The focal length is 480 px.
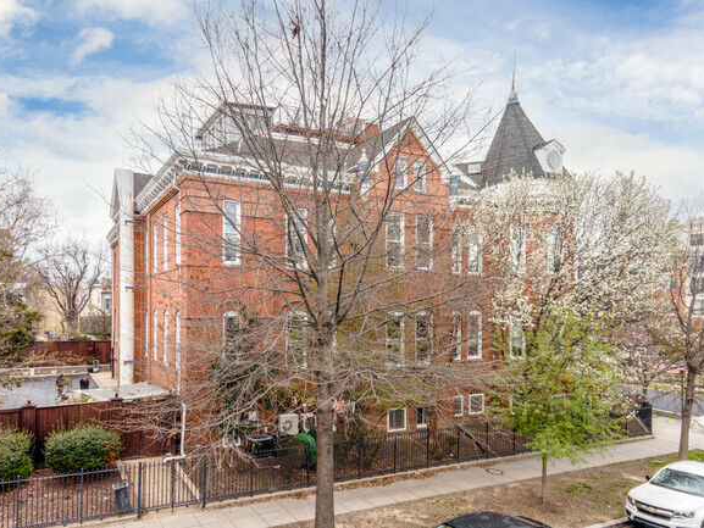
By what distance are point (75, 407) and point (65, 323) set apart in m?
44.1

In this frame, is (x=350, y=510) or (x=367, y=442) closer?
(x=350, y=510)

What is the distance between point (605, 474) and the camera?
1571 cm

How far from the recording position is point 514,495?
13.6 meters

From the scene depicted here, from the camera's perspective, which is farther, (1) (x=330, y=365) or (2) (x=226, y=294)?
(2) (x=226, y=294)

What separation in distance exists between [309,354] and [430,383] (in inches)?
139

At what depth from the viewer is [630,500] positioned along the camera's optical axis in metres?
12.1

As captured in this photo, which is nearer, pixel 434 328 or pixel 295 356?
pixel 295 356

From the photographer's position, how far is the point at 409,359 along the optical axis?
14513mm

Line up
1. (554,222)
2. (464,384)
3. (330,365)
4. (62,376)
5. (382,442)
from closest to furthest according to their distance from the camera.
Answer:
1. (330,365)
2. (464,384)
3. (382,442)
4. (554,222)
5. (62,376)

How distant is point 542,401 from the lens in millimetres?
12315

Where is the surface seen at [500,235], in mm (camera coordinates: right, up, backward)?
(5533, 1045, -18017)

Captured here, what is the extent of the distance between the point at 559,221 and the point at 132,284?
1857 cm

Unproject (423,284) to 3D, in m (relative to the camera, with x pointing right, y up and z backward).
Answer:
(2.22, -0.64, -14.95)

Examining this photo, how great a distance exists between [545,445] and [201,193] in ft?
40.3

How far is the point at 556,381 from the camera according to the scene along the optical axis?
490 inches

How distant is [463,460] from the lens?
16279 millimetres

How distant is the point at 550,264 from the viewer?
18668mm

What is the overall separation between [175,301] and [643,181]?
18456 mm

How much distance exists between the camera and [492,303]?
18404 millimetres

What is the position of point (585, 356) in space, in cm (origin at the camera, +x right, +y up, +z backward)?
(607, -242, -1267)

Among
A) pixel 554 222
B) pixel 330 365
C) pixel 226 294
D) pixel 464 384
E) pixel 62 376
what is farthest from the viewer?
pixel 62 376

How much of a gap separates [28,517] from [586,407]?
1379cm
